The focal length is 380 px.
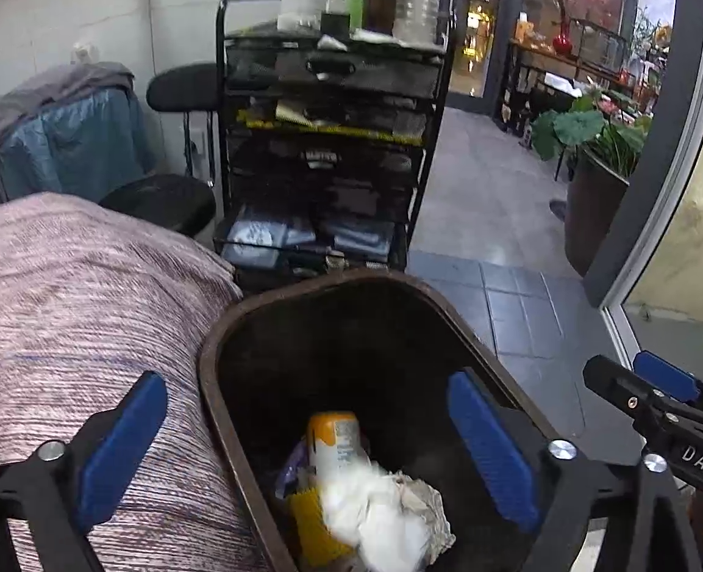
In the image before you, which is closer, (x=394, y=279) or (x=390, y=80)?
(x=394, y=279)

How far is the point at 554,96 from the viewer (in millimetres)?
2779

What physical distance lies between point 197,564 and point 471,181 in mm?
2475

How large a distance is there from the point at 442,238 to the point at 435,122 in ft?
4.066

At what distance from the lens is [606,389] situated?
0.153 meters

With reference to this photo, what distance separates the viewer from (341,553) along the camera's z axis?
337mm

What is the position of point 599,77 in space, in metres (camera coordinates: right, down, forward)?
(2.697, -2.115, 2.853)

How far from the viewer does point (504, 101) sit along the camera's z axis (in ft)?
11.256

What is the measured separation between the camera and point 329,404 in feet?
1.393

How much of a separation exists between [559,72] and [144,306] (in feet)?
14.083

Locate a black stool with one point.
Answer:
(162, 206)

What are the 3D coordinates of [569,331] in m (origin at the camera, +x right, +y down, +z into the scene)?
(0.849, 0.182, 1.274)

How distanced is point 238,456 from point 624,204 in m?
1.524

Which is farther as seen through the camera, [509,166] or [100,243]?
[509,166]

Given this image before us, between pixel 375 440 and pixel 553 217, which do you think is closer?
pixel 375 440

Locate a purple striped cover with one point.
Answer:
(3, 337)

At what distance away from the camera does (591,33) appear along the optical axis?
2687mm

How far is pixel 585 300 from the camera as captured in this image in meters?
1.425

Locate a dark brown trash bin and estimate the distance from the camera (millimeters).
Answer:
[241, 312], 282 millimeters

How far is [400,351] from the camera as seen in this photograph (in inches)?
14.53

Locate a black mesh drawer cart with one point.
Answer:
(333,148)
